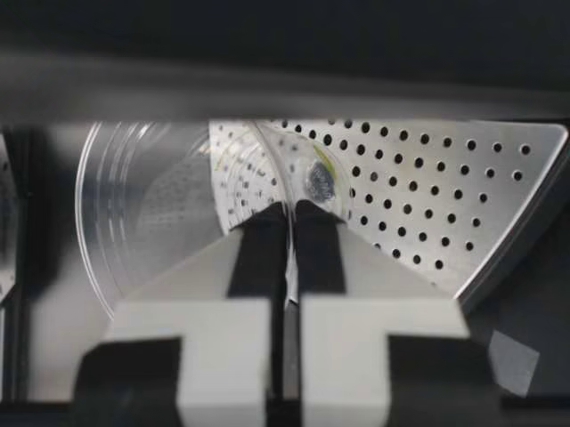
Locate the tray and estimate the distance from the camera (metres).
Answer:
[445,195], 0.195 metres

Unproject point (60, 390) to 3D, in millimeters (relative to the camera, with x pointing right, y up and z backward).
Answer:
(-208, -158, -531)

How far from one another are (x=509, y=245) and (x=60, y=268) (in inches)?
17.33

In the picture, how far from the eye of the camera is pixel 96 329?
1.536 feet

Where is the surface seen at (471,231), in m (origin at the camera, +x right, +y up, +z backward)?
(0.063, -0.003, -0.189)

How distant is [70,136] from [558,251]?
0.412 metres

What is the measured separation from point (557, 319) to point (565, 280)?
15 millimetres

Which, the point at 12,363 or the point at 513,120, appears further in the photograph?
the point at 12,363

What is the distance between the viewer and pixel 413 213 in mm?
205

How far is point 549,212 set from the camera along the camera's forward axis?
0.587ft

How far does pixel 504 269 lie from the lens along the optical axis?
0.190 meters

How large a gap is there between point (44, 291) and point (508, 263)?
481 millimetres

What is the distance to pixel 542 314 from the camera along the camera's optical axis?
20.5 centimetres

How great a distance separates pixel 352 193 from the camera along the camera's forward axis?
22.5cm

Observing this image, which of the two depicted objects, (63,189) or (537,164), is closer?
(537,164)

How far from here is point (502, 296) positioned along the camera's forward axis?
216 millimetres

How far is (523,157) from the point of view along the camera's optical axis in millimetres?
175

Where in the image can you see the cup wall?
(150, 205)
